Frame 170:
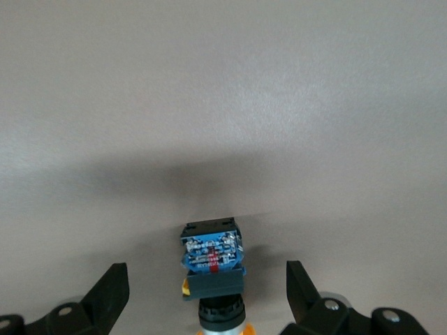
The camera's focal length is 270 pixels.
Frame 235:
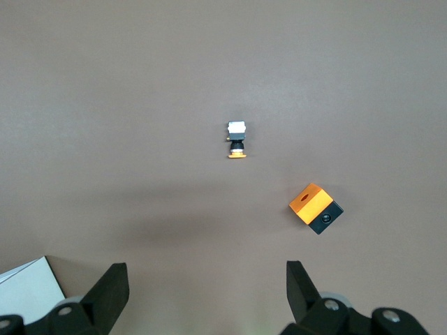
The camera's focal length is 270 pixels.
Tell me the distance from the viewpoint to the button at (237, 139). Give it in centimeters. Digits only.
57.5
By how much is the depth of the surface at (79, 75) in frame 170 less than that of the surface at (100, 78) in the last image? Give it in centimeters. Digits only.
41.8
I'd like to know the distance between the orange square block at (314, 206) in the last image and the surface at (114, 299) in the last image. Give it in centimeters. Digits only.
46.5
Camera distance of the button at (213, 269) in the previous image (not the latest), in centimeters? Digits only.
15.4
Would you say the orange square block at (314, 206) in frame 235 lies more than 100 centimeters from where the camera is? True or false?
false
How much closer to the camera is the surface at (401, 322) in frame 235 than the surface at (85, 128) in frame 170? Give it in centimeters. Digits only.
8.1
